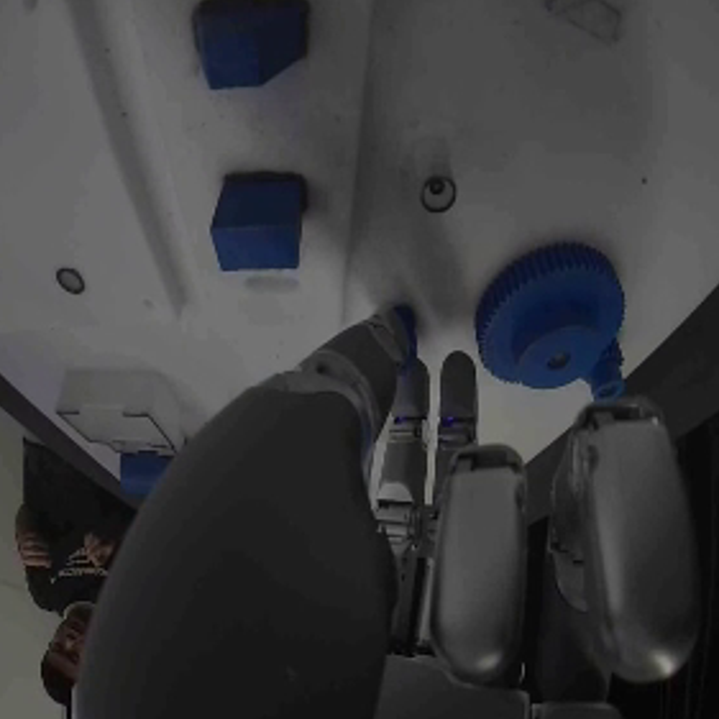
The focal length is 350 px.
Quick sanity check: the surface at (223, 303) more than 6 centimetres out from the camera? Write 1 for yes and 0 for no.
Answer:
1
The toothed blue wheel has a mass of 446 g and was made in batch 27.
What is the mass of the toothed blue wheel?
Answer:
446 g
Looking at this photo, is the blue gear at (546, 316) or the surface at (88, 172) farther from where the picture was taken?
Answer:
The blue gear at (546, 316) is the farther one.
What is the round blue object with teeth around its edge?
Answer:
A blue gear
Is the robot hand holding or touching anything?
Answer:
It seems to have a small blue object at its thumb and fingertips, though the hand mostly hides it.
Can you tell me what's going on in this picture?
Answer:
A dark robotic hand reaches over a pale work surface with several blue parts on it, including a toothed wheel and two blocks, while a person is partly visible at the lower left.
